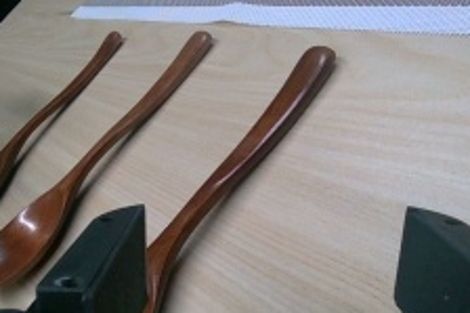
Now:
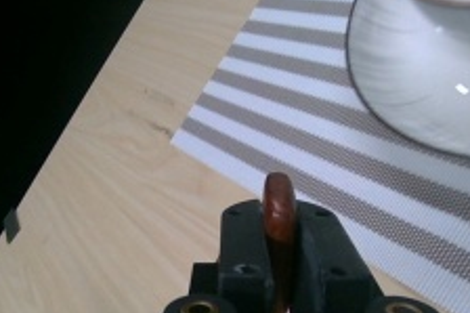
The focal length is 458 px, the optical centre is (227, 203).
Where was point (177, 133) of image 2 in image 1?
[77, 9]
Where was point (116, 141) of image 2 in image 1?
[25, 33]
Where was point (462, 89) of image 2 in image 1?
out of view
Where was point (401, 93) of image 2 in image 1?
out of view
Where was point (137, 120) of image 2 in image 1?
[46, 15]
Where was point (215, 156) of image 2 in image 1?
[105, 12]
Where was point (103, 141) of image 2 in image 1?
[14, 38]
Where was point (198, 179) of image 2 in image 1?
[88, 29]
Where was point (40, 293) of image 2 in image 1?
out of view
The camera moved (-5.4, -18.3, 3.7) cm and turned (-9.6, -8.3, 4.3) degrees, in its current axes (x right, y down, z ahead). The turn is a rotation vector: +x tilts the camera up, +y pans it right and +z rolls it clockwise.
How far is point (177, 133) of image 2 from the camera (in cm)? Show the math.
Same point in image 1: (77, 9)
Lens distortion: small
With the camera's turn undone = (77, 9) rotated by (9.6, 8.3, -4.3) degrees = (120, -69)
Parallax in y = -69 - 133 = -202 px
Pixels from centre = -69 - 203 = -272 px
Depth = (focal length * move down - pixels from centre * move ahead) / parallax = (458 * (-18.3) - (-272) * 3.7) / (-202) = (-8381.4 - (-1006.4)) / (-202) = -7375 / (-202) = 36.5 cm
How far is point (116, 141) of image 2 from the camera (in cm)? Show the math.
Same point in image 1: (25, 33)
Lens distortion: small
With the camera's turn undone = (25, 33) rotated by (9.6, 8.3, -4.3) degrees = (73, -34)
Parallax in y = -34 - 141 = -175 px
Pixels from centre = -34 - 203 = -237 px
Depth = (focal length * move down - pixels from centre * move ahead) / parallax = (458 * (-18.3) - (-237) * 3.7) / (-175) = (-8381.4 - (-876.9)) / (-175) = -7504.5 / (-175) = 42.9 cm
